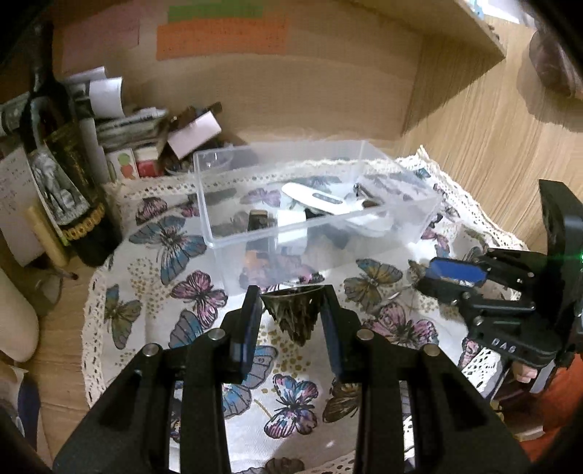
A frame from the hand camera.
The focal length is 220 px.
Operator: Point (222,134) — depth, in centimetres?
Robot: Approximately 34.3 centimetres.
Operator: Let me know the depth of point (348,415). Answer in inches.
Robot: That's 4.7 inches.
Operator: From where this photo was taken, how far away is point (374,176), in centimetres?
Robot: Roughly 32.2 centimetres from the viewpoint.
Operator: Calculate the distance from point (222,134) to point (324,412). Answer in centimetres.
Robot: Straight line: 39.8 centimetres.
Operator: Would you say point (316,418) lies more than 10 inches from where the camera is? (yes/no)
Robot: no
